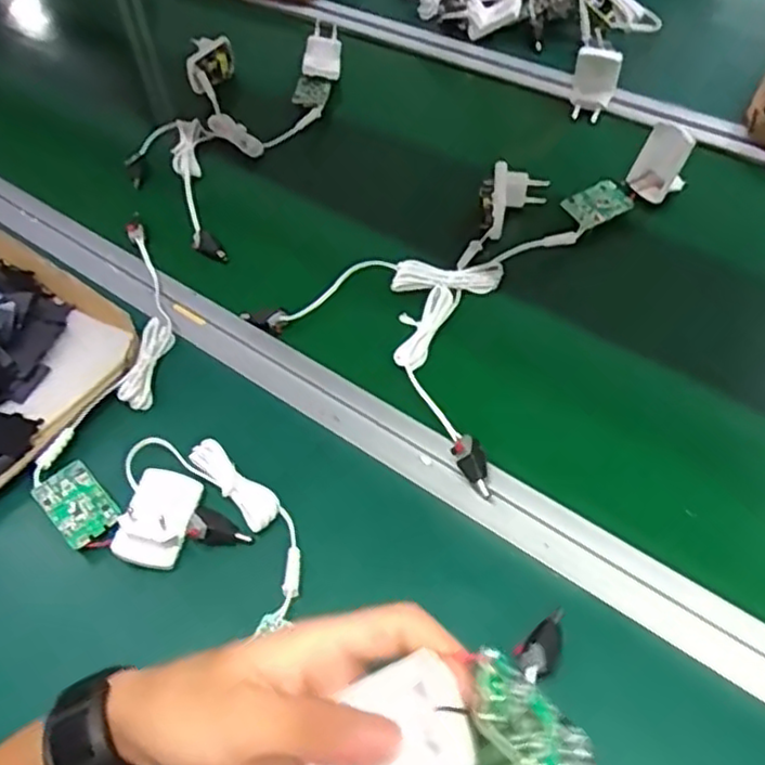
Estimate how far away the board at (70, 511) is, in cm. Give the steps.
Edges: (55, 473), (101, 535)
True span ≈ 4.9 cm
Apparent span = √((101 - 55)² + (535 - 473)²) = 77 px
Focal length ≈ 750 px
Distance = focal length · true span / apparent span = 750 · 4.9 / 77 = 47.7 cm
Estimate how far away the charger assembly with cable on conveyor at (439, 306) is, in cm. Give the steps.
Edges: (690, 134), (452, 455)
True span ≈ 31.0 cm
Apparent span = √((690 - 452)² + (455 - 134)²) = 400 px
Distance = focal length · true span / apparent span = 750 · 31.0 / 400 = 58.1 cm
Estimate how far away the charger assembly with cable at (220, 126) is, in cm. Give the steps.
Edges: (318, 23), (193, 249)
True span ≈ 25.1 cm
Apparent span = √((318 - 193)² + (249 - 23)²) = 258 px
Distance = focal length · true span / apparent span = 750 · 25.1 / 258 = 73.0 cm
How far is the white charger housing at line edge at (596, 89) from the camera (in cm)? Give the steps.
Edges: (607, 48), (593, 124)
True span ≈ 7.2 cm
Apparent span = √((607 - 593)² + (124 - 48)²) = 77 px
Distance = focal length · true span / apparent span = 750 · 7.2 / 77 = 70.1 cm
